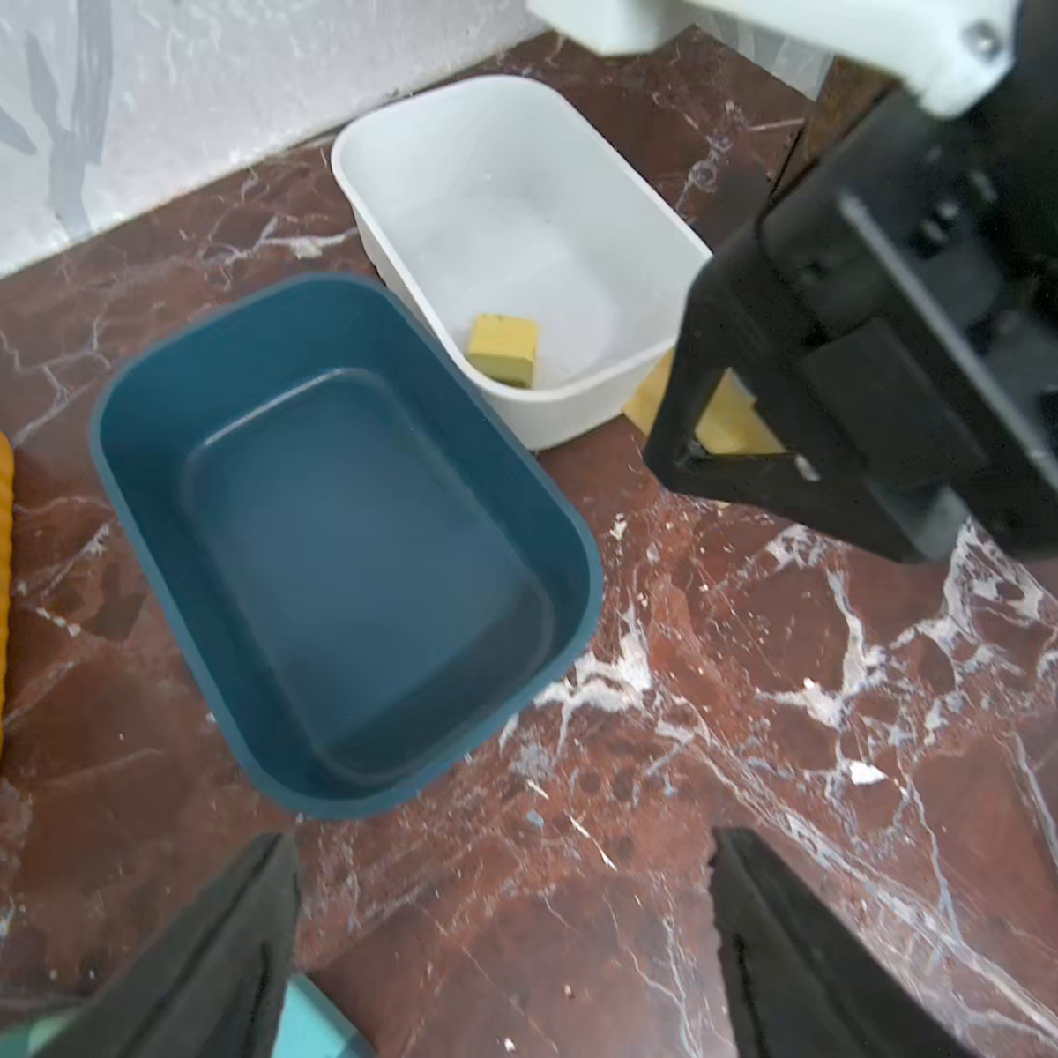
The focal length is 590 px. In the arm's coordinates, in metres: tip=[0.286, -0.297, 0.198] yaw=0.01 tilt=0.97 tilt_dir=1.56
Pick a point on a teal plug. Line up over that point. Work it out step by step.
Teal plug: at (313, 1028)
Going straight down, the gripper lands at: (491, 868)
Error right in the image: about -0.065 m
Error up in the image: about -0.048 m
Image right, in the arm's axes = (cos(yaw), sin(yaw)) = (cos(0.01), sin(0.01)) = (1.000, 0.010)
Image up, in the arm's axes = (-sin(yaw), cos(yaw)) = (-0.010, 1.000)
Move = error right * image right + error up * image up = -0.065 * (1.000, 0.010) + (-0.048) * (-0.010, 1.000) = (-0.065, -0.049) m
New position = tip + move = (0.286, -0.297) + (-0.065, -0.049) = (0.221, -0.346) m
Distance to move = sqrt((-0.065)^2 + (-0.049)^2) = 0.081 m
Lined up before moving (within 0.02 m)? 0.081 >= 0.02, so no
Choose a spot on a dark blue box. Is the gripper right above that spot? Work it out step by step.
Dark blue box: at (118, 456)
Going straight down, the gripper lands at: (491, 868)
Error right in the image: about -0.178 m
Error up in the image: about 0.163 m
Image right, in the arm's axes = (cos(yaw), sin(yaw)) = (cos(0.01), sin(0.01)) = (1.000, 0.010)
Image up, in the arm's axes = (-sin(yaw), cos(yaw)) = (-0.010, 1.000)
Move = error right * image right + error up * image up = -0.178 * (1.000, 0.010) + 0.163 * (-0.010, 1.000) = (-0.180, 0.161) m
New position = tip + move = (0.286, -0.297) + (-0.180, 0.161) = (0.106, -0.136) m
Distance to move = sqrt((-0.180)^2 + 0.161^2) = 0.241 m
Lined up (within 0.02 m)? 0.241 >= 0.02, so no
